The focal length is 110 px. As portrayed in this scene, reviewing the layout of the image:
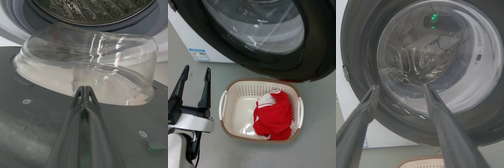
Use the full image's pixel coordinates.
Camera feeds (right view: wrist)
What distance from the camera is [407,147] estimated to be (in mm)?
606

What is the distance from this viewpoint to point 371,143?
0.531 m

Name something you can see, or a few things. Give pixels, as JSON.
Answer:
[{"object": "green light", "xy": [434, 16]}]

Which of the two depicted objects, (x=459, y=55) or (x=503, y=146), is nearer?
(x=459, y=55)

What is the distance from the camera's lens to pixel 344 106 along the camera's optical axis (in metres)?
0.395

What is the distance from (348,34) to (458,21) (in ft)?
1.044

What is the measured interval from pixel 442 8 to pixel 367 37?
0.739ft

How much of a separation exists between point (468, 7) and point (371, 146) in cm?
67.9

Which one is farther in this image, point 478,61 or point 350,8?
point 478,61

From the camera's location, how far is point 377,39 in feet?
1.036

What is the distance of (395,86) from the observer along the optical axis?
0.429m

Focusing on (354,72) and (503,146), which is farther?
(503,146)

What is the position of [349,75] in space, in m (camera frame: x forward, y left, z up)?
(0.310, 0.204, 0.025)

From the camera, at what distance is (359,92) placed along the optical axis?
34.1 cm

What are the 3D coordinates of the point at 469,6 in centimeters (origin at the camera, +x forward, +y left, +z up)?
(30.9, -13.1, 20.4)

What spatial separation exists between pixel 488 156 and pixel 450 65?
52.8 cm

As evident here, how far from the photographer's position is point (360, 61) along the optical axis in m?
0.310

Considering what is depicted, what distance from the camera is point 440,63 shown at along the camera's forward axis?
1.517 feet
